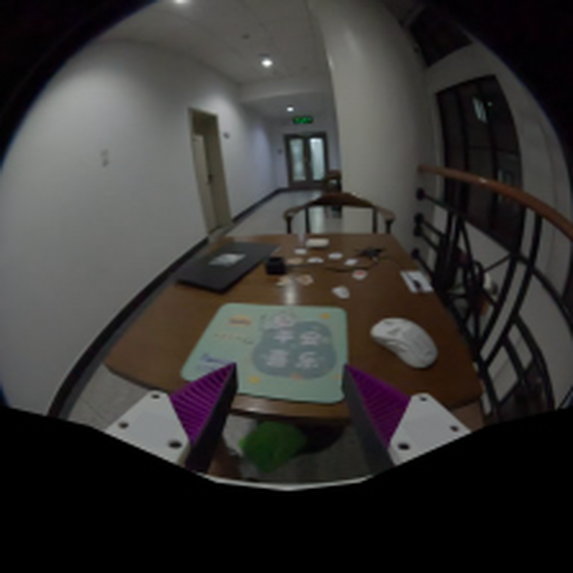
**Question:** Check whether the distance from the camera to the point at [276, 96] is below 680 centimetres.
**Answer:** yes

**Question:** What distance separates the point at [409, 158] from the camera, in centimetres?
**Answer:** 121 centimetres

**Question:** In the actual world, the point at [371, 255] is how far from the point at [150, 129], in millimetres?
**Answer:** 2501 millimetres

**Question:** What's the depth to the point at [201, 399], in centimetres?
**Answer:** 10 centimetres

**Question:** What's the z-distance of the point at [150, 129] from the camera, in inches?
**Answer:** 62 inches

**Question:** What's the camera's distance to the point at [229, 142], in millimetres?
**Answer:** 3455 millimetres

